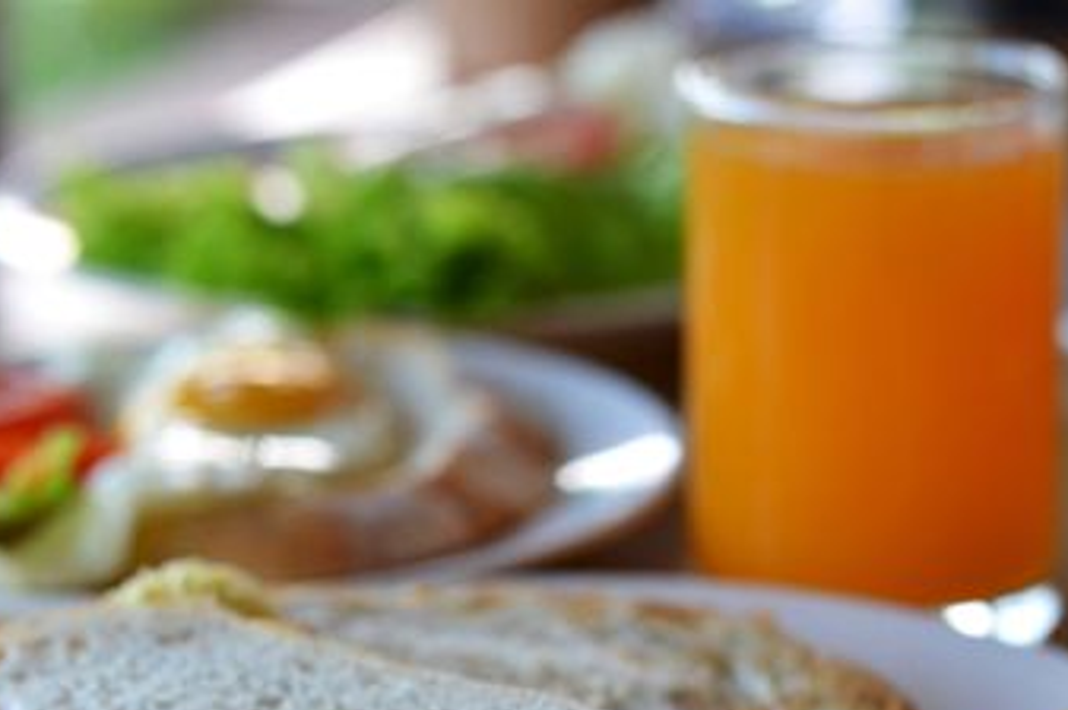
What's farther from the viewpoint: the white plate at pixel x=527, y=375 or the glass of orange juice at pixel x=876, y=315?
white plate

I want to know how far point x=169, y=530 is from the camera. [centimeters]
74.9

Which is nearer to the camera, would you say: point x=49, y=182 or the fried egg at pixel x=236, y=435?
fried egg at pixel x=236, y=435

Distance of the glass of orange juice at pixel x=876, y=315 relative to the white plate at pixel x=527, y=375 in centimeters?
13.0

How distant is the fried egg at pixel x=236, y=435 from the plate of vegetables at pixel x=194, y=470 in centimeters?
3.3

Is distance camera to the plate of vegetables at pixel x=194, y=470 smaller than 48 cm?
no

